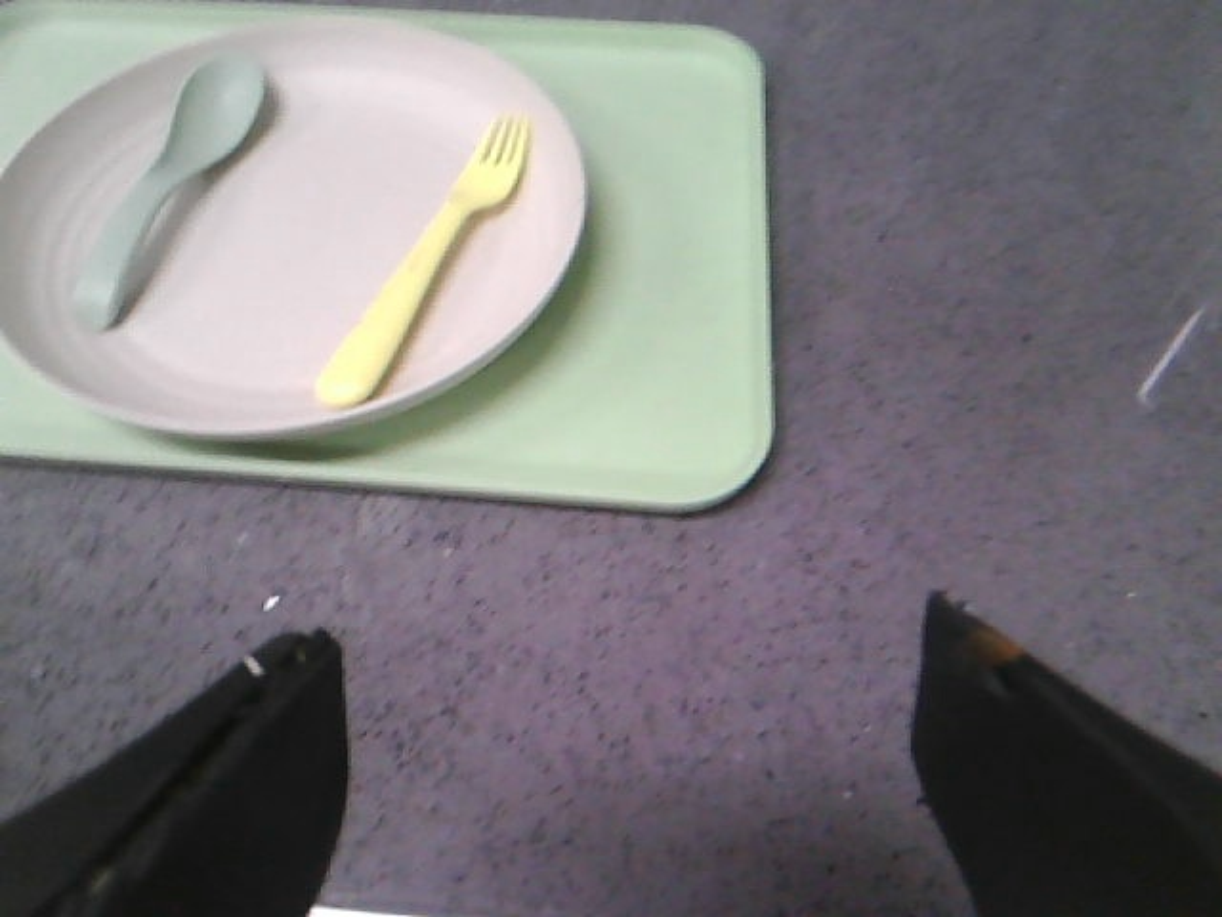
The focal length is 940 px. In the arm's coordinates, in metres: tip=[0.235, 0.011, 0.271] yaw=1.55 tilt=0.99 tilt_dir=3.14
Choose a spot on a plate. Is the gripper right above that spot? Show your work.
Plate: at (273, 253)
Where the gripper would land: below the image
Offset right in the image ≈ -0.142 m
Offset up in the image ≈ 0.241 m
Image right, in the arm's axes = (cos(yaw), sin(yaw)) = (cos(1.55), sin(1.55)) = (0.021, 1.000)
Image up, in the arm's axes = (-sin(yaw), cos(yaw)) = (-1.000, 0.021)
Move = offset right · image right + offset up · image up = -0.142 · (0.021, 1.000) + 0.241 · (-1.000, 0.021) = (-0.244, -0.137) m
Target = tip + move = (0.235, 0.011) + (-0.244, -0.137) = (-0.009, -0.126) m
Length of the move = √((-0.244)² + (-0.137)²) = 0.280 m
Lined up (within 0.02 m)? 0.280 ≥ 0.02, so no
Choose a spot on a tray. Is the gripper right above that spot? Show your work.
Tray: at (631, 402)
Where the gripper would land: below the image
Offset right in the image ≈ 0.000 m
Offset up in the image ≈ 0.167 m
Image right, in the arm's axes = (cos(yaw), sin(yaw)) = (cos(1.55), sin(1.55)) = (0.021, 1.000)
Image up, in the arm's axes = (-sin(yaw), cos(yaw)) = (-1.000, 0.021)
Move = offset right · image right + offset up · image up = 0.000 · (0.021, 1.000) + 0.167 · (-1.000, 0.021) = (-0.167, 0.004) m
Target = tip + move = (0.235, 0.011) + (-0.167, 0.004) = (0.068, 0.015) m
Length of the move = √((-0.167)² + 0.004²) = 0.167 m
Lined up (within 0.02 m)? 0.167 ≥ 0.02, so no
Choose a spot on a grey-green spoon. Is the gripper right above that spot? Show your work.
Grey-green spoon: at (218, 106)
Where the gripper would land: below the image
Offset right in the image ≈ -0.175 m
Offset up in the image ≈ 0.314 m
Image right, in the arm's axes = (cos(yaw), sin(yaw)) = (cos(1.55), sin(1.55)) = (0.021, 1.000)
Image up, in the arm's axes = (-sin(yaw), cos(yaw)) = (-1.000, 0.021)
Move = offset right · image right + offset up · image up = -0.175 · (0.021, 1.000) + 0.314 · (-1.000, 0.021) = (-0.318, -0.168) m
Target = tip + move = (0.235, 0.011) + (-0.318, -0.168) = (-0.083, -0.157) m
Length of the move = √((-0.318)² + (-0.168)²) = 0.360 m
Lined up (within 0.02 m)? 0.360 ≥ 0.02, so no
